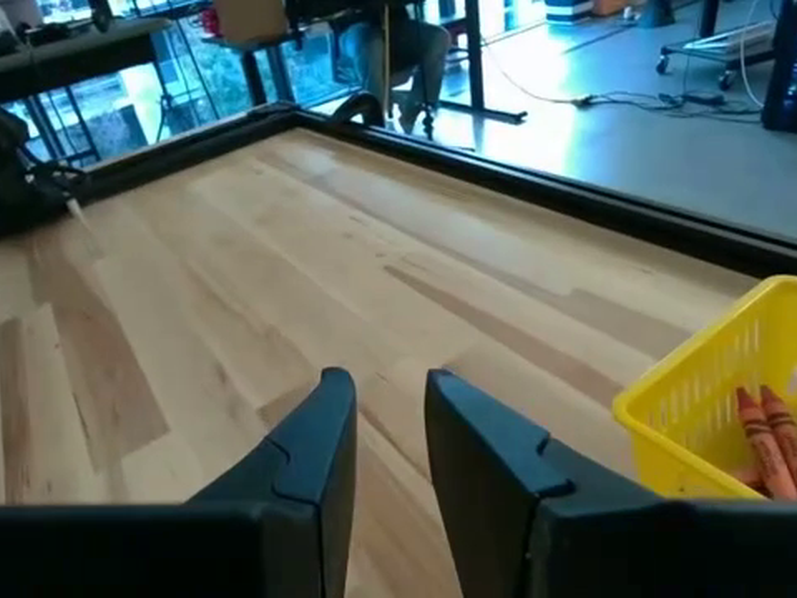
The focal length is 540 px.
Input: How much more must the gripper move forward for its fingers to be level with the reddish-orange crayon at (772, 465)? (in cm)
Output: 7 cm
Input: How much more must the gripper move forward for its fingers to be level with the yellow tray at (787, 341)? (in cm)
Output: 11 cm
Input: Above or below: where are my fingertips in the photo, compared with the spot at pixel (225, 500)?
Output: Above
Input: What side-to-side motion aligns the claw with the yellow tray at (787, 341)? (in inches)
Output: Right 7 in
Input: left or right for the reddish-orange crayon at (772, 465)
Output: Right
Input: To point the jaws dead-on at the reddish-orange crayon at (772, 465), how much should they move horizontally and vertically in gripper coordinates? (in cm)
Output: Right 15 cm, down 7 cm
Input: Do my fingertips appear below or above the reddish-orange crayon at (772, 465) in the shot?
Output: Above
